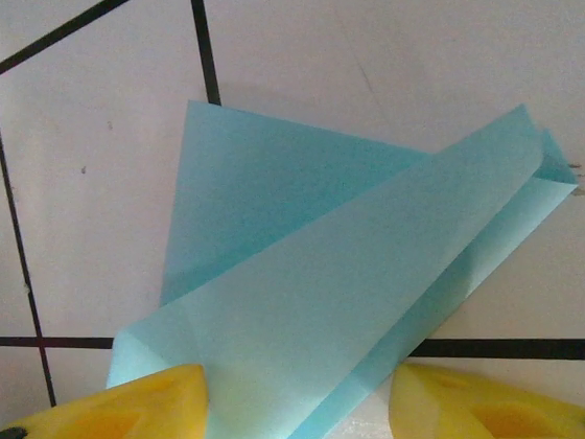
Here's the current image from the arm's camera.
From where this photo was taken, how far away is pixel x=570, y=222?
About 2.8 in.

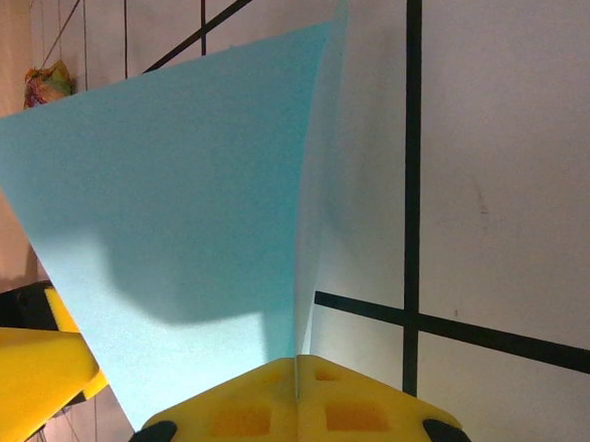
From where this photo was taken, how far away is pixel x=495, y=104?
About 3.0 in.

